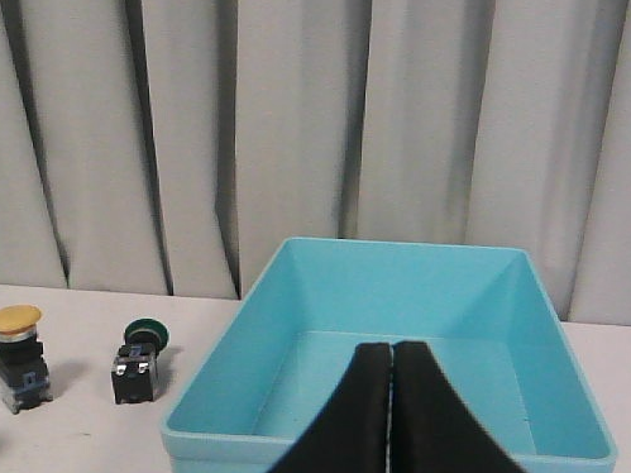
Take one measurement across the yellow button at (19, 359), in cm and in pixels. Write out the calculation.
True size ≈ 8.2 cm
Endpoints: (13, 307), (26, 408)
Size in the image = √((26 − 13)² + (408 − 307)²) = 102 px
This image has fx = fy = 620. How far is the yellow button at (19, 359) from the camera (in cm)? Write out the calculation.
Depth = focal length × true size / size in the image = 620 × 8.2 / 102 = 49.8 cm
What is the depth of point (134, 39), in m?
0.603
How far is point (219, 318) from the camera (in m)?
0.653
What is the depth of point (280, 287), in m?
0.565
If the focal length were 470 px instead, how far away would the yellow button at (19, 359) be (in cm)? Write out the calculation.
Depth = focal length × true size / size in the image = 470 × 8.2 / 102 = 37.8 cm
